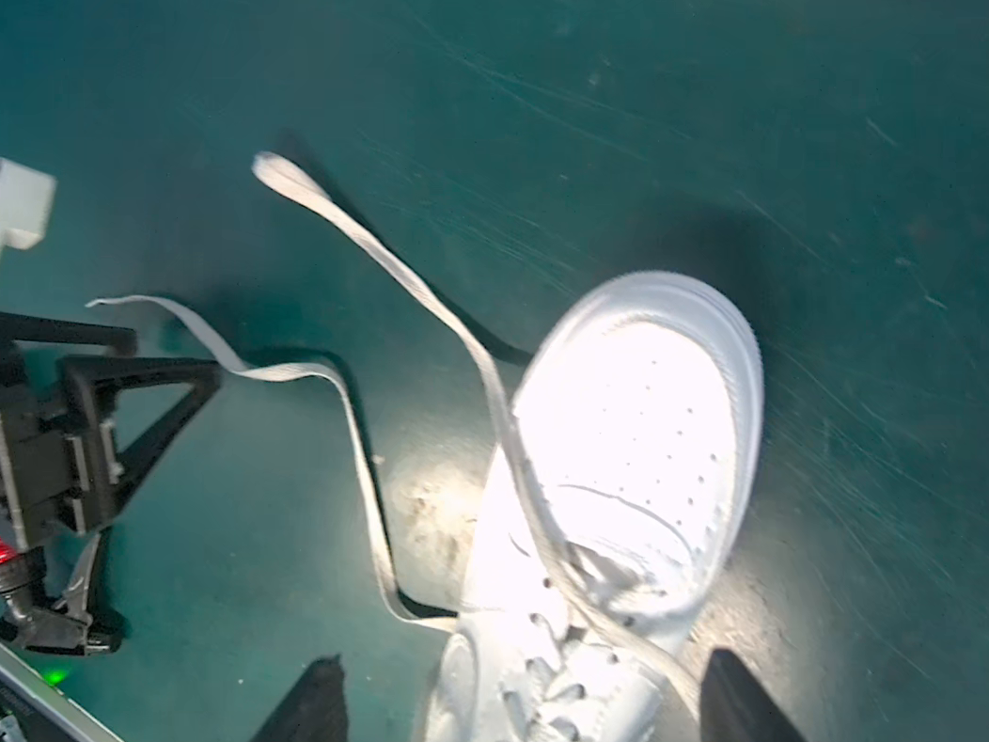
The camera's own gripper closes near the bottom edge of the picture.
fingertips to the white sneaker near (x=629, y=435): 4.8 inches
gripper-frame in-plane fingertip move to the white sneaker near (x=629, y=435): right: 1.6 inches and down: 1.5 inches
